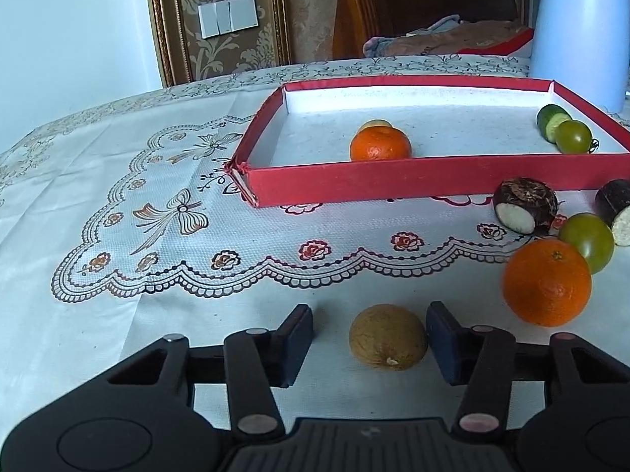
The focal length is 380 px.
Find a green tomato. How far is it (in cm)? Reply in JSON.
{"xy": [584, 231], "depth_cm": 17.7}
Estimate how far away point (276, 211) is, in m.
0.24
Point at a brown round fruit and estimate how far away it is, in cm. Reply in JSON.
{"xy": [388, 336], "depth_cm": 14.4}
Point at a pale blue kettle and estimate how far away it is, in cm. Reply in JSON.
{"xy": [584, 50], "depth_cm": 38.8}
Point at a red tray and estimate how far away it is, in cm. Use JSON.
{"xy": [472, 132], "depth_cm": 33.7}
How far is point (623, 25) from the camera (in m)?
0.36
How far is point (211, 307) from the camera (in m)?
0.18
